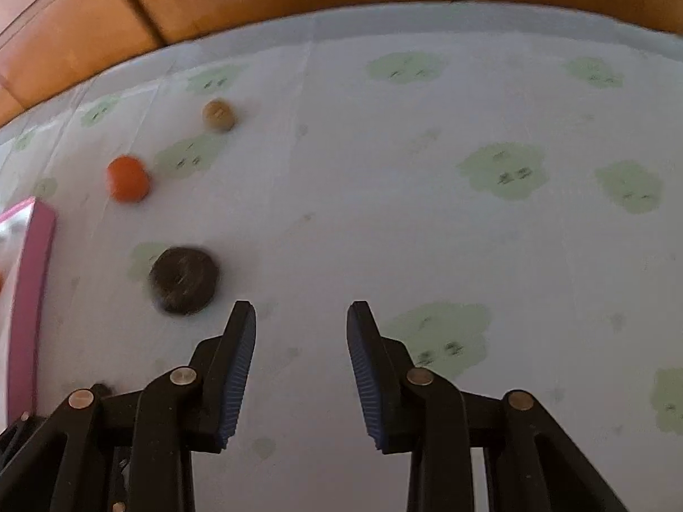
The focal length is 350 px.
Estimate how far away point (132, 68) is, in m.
0.378
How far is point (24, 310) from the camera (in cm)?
21.1
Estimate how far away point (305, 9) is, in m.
0.341
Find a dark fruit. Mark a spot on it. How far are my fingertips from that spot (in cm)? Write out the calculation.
Where the fingertips would meet: at (303, 314), depth: about 12.9 cm
Dark fruit: at (183, 280), depth: about 18.8 cm
Forward = object depth - fingertip depth = 18.8 - 12.9 = 5.9 cm
Right of the fingertips: about -6.8 cm
Down from the fingertips: about -0.1 cm
Total distance = sqrt(forward^2 + right^2 + down^2) = sqrt(5.9^2 + (-6.8)^2 + (-0.1)^2) = 9.0 cm
